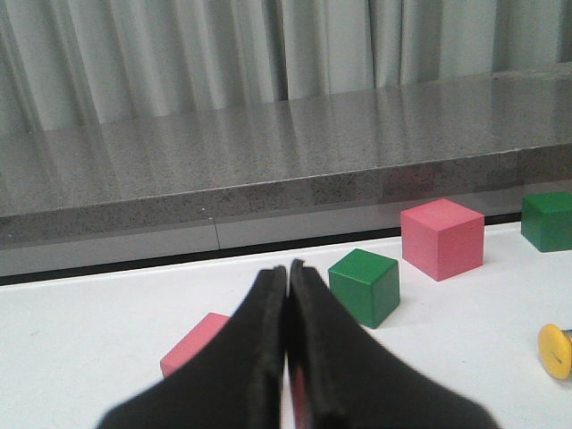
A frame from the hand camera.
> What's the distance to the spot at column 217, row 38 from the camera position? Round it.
~1.05 metres
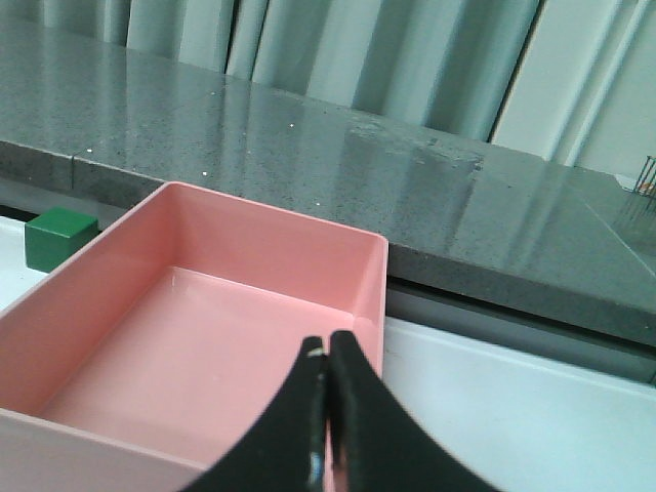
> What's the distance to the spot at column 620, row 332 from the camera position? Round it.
~0.54 metres
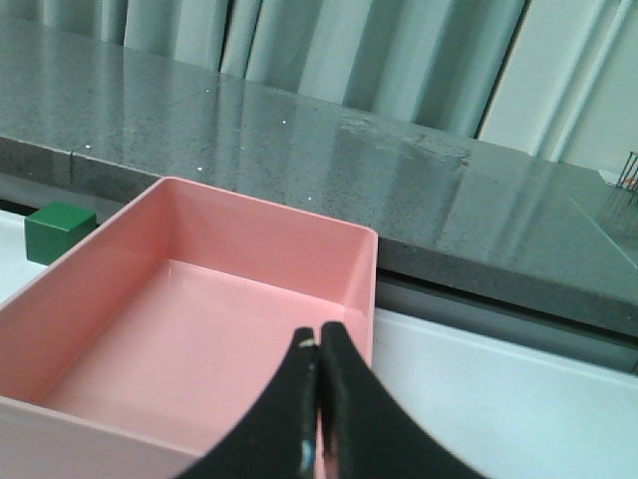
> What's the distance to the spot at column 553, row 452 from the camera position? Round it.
~0.44 metres
